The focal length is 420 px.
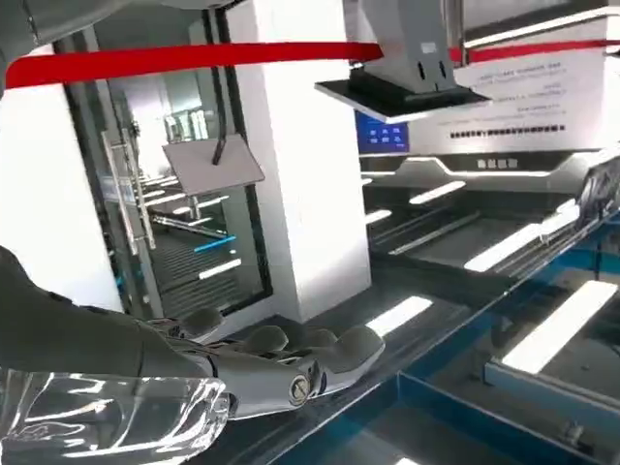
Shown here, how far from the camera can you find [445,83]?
4.261ft

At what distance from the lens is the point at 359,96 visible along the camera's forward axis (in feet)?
3.974

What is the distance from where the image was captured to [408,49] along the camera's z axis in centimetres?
120.9

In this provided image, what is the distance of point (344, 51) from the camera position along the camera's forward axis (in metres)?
1.199

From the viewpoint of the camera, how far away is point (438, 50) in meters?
1.290
